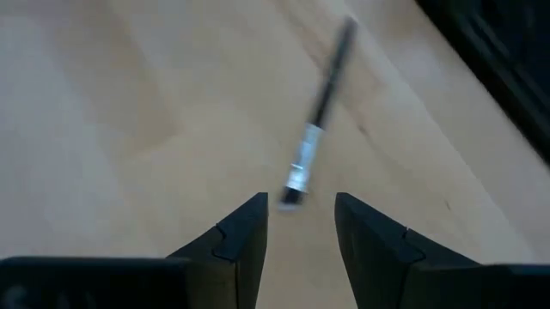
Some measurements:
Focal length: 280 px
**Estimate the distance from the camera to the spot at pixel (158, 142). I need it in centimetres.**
17.2

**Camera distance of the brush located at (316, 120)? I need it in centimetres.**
18.0

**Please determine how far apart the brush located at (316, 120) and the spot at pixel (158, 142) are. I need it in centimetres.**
10.0

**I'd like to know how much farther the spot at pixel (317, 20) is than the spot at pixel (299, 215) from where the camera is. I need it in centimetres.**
2.7

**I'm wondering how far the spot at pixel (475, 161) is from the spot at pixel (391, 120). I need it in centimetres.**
6.1

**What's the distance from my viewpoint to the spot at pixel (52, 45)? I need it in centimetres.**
18.2

